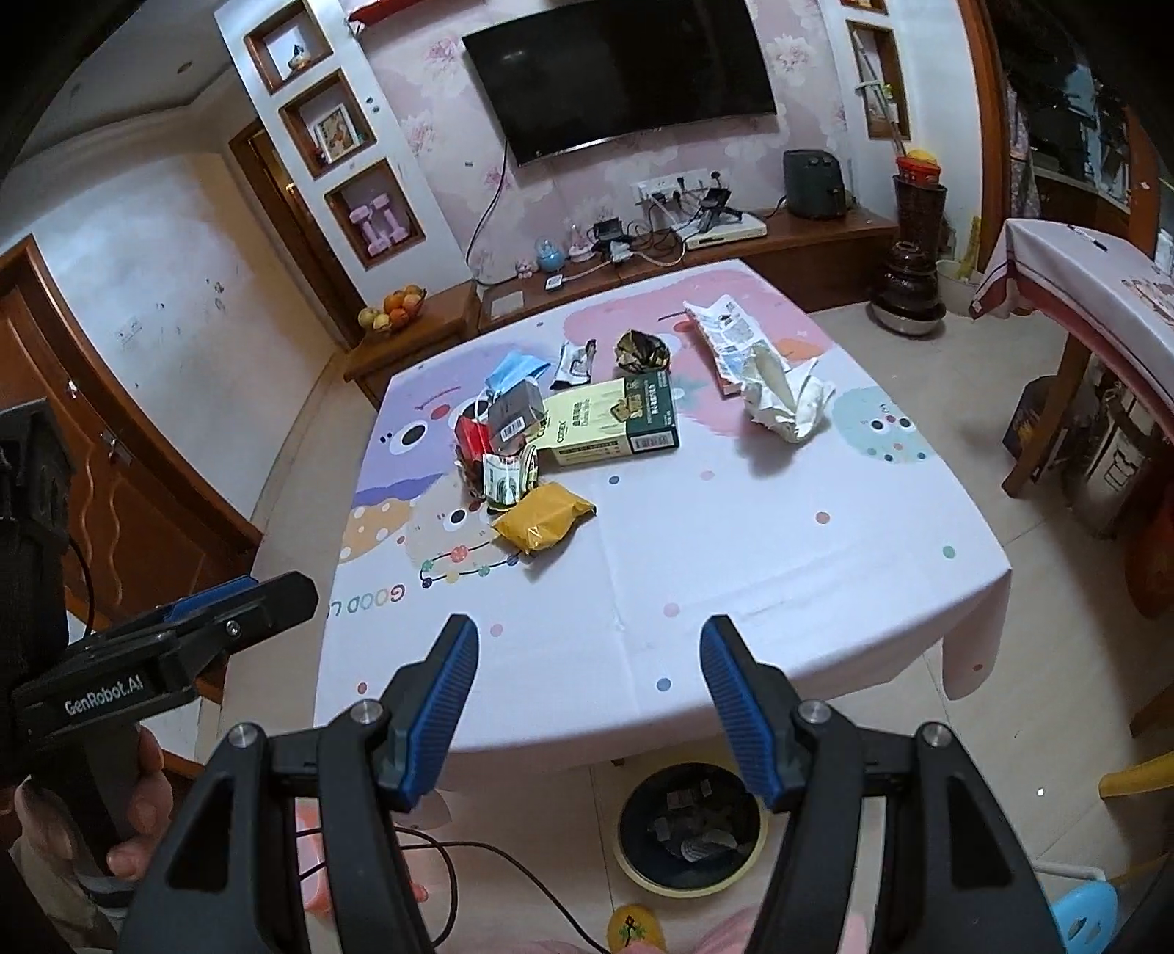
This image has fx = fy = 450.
Before the grasp: does the yellow pouch fit within a 10 cm grip aperture? Write 1 for yes and 0 for no.
Answer: 1
